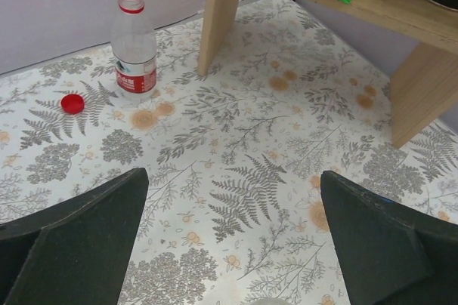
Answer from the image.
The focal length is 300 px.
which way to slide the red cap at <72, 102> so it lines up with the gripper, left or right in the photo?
Right
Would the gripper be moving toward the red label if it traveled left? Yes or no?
Yes
